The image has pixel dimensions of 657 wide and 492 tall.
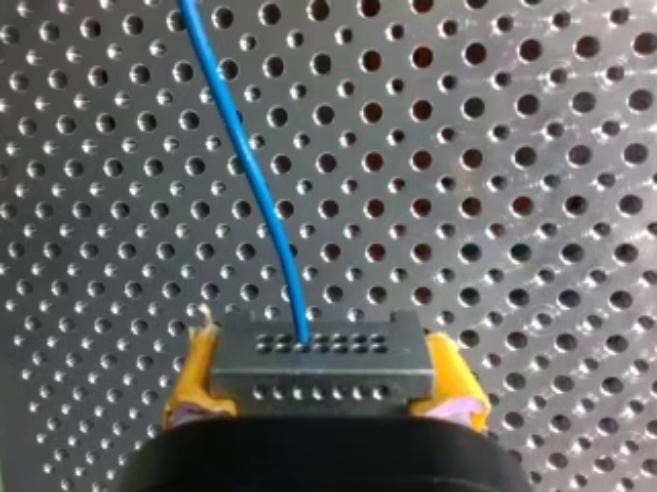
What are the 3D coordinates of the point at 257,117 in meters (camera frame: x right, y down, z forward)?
(-0.030, -0.055, 0.266)

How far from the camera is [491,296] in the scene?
270 millimetres

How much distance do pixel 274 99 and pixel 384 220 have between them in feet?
0.229

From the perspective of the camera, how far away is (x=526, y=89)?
0.243 meters

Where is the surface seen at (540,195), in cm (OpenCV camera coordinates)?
(8.6, -2.0, 25.4)

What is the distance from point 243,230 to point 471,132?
4.26 inches

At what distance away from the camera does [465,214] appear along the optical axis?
263 millimetres

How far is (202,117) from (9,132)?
0.097 meters

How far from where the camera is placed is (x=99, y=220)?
0.294 m

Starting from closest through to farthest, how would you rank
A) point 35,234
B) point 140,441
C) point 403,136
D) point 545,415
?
point 403,136 < point 545,415 < point 35,234 < point 140,441

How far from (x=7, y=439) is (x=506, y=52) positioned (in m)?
0.330

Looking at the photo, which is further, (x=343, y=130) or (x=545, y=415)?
(x=545, y=415)

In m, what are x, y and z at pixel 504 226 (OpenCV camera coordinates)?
(0.073, -0.008, 0.261)

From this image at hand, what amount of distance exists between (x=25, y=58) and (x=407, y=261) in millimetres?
193

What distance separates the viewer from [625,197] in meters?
0.251

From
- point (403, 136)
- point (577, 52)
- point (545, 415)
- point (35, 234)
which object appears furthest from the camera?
point (35, 234)

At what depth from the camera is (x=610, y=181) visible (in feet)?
0.818

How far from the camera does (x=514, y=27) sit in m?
0.238

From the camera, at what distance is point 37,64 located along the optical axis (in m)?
0.278

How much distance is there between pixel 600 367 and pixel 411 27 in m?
0.165

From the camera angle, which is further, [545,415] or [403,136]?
[545,415]

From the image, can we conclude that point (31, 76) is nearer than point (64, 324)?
Yes

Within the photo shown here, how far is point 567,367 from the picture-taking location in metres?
0.274
